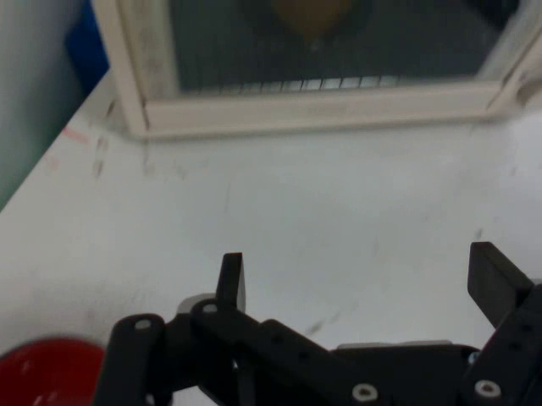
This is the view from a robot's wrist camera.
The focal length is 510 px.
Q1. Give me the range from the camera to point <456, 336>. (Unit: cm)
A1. Looks like 49.4 centimeters.

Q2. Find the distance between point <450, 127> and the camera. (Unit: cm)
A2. Maybe 62.8 centimeters.

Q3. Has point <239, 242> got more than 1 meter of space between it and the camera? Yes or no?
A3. No.

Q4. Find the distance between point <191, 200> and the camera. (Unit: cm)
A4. It's roughly 55.6 centimeters from the lens.

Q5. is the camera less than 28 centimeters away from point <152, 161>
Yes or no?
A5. No.

